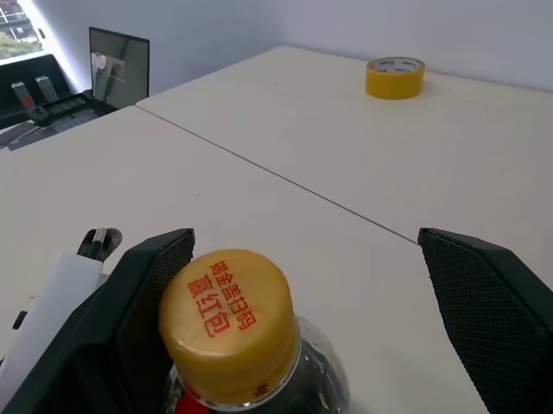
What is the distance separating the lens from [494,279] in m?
0.068

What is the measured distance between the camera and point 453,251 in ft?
0.276

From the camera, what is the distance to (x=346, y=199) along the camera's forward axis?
0.332 m

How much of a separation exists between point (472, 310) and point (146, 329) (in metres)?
0.070

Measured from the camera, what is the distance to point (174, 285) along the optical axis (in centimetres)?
7.1

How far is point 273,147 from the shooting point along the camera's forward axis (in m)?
0.428

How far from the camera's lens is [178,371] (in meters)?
0.068

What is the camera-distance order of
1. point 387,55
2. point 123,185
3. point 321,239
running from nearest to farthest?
point 321,239 → point 123,185 → point 387,55

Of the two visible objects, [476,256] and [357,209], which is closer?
[476,256]

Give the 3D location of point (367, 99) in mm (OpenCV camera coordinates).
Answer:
(145, -162, 510)

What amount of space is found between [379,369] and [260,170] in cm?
25.1

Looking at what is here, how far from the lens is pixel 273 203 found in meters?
0.340

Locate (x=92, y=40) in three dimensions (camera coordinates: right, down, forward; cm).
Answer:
(-45.7, -42.7, 86.0)

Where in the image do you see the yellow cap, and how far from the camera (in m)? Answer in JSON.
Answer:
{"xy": [227, 322], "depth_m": 0.068}

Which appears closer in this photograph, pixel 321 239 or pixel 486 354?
pixel 486 354

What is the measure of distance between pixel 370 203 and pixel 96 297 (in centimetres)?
29.1

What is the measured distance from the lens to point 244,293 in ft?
0.239
